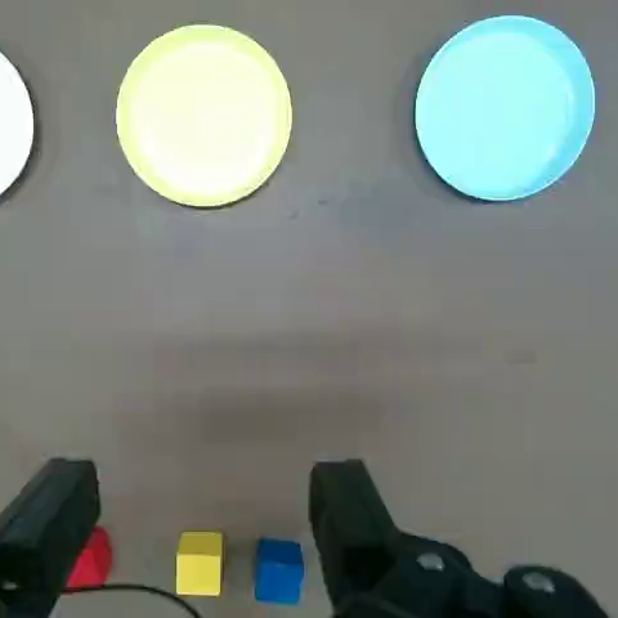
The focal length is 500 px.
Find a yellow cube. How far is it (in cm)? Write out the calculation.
Position in the image: (200, 559)
Edges: (177, 563), (222, 563)
Apparent size = 222 - 177 = 45 px
True size ≈ 5.0 cm
Distance from the camera = focal length × true size / apparent size = 500 × 5.0 / 45 = 55.6 cm
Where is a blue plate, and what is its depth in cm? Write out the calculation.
Position in the image: (506, 99)
Edges: (428, 69), (582, 146)
Apparent size = √((582 - 428)² + (146 - 69)²) = 172 px
True size ≈ 18.2 cm
Distance from the camera = focal length × true size / apparent size = 500 × 18.2 / 172 = 52.9 cm
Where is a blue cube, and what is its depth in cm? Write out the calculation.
Position in the image: (280, 559)
Edges: (257, 570), (303, 573)
Apparent size = √((303 - 257)² + (573 - 570)²) = 46 px
True size ≈ 5.1 cm
Distance from the camera = focal length × true size / apparent size = 500 × 5.1 / 46 = 55.4 cm
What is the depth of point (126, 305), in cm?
56.6
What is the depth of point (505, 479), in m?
0.58
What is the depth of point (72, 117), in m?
0.54
